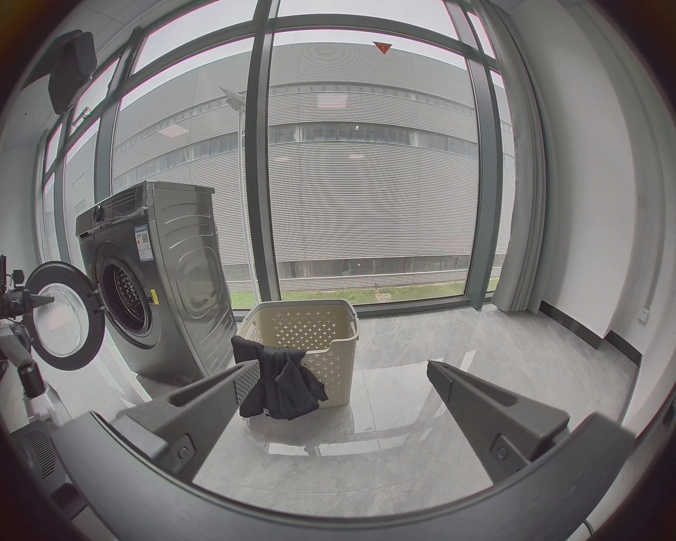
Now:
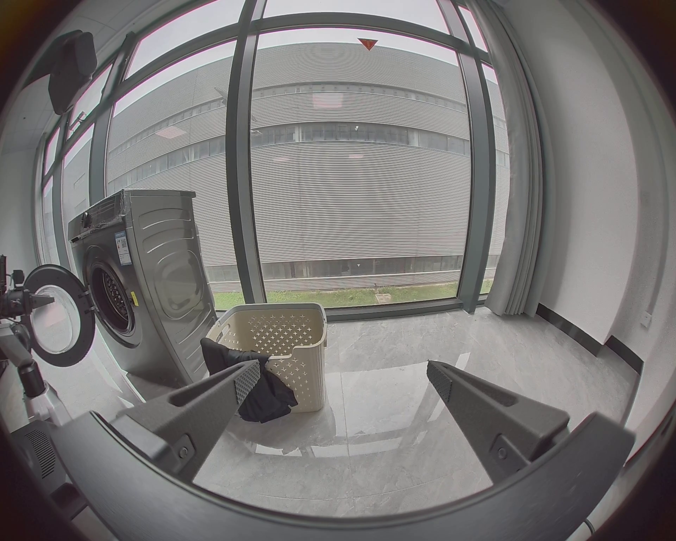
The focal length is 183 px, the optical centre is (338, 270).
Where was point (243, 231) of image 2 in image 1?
[261, 229]
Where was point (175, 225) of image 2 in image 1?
[195, 221]
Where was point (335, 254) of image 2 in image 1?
[351, 253]
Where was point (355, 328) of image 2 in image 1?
[370, 325]
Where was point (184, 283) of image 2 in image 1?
[203, 281]
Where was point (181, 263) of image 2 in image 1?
[200, 261]
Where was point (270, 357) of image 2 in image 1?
[307, 352]
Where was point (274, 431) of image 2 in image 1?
[302, 428]
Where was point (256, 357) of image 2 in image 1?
[291, 353]
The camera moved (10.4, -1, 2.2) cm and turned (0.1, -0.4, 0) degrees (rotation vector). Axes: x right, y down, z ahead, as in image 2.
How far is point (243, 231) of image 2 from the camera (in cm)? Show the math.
Same point in image 1: (261, 229)
Lens distortion: too large to triangulate
Depth by eye ≈ 88.4 cm
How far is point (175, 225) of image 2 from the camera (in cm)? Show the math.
Same point in image 1: (195, 221)
Lens distortion: too large to triangulate
Depth by eye ≈ 58.1 cm
